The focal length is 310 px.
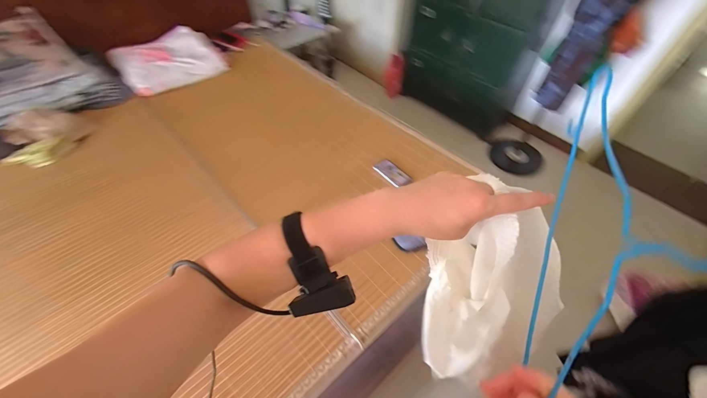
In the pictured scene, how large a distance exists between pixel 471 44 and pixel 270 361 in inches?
74.07

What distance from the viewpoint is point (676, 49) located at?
145.0 centimetres

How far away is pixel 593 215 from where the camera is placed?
6.346 ft

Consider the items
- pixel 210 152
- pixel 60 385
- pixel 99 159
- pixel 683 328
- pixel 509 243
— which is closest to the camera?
pixel 60 385

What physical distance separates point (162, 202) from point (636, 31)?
2.286 meters

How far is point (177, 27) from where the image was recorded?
1642 mm

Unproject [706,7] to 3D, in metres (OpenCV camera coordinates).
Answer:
(1.485, -0.805, 1.298)

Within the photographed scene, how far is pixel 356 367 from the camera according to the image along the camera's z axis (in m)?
0.844

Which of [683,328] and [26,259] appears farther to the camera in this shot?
[26,259]

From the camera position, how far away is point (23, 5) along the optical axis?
45.85 inches

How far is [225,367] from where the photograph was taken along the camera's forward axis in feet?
2.597

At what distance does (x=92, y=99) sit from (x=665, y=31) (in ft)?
8.548

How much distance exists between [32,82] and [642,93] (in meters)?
2.782

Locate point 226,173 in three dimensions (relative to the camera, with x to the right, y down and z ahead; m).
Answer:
(-0.675, -0.133, 1.638)

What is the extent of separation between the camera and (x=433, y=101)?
2289mm

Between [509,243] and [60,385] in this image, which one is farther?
[509,243]

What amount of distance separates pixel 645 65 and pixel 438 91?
108.5 centimetres

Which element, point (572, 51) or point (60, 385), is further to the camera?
point (572, 51)

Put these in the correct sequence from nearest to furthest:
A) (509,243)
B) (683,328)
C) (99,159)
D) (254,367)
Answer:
(509,243) → (683,328) → (254,367) → (99,159)

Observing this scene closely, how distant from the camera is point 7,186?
40.36 inches

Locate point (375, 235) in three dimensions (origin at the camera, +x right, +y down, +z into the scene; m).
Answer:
(0.022, 0.037, 0.313)

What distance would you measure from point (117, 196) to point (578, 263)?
2.600 meters

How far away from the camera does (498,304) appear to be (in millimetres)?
390
